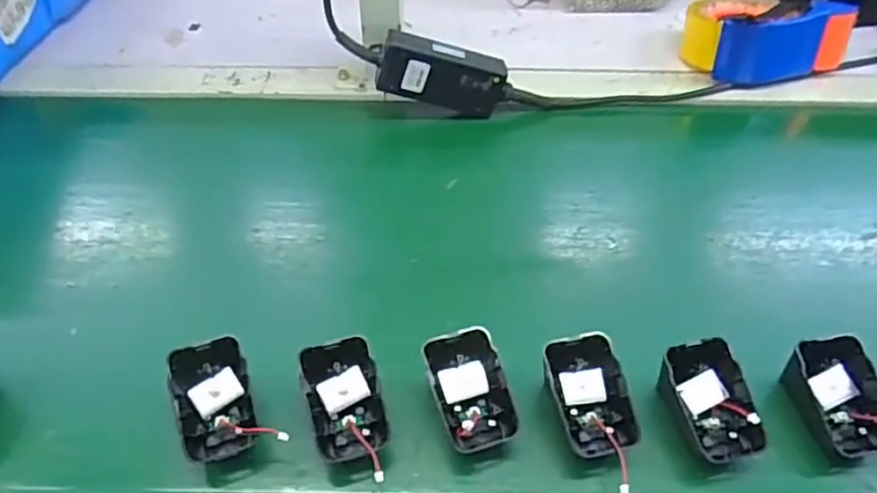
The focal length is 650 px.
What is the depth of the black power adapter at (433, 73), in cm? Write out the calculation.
Endpoints: (380, 58), (505, 94)
Physical span ≈ 12.0 cm
Span in the image = √((505 - 380)² + (94 - 58)²) = 130 px
Distance from the camera = focal length · physical span / span in the image = 650 · 12.0 / 130 = 60.0 cm
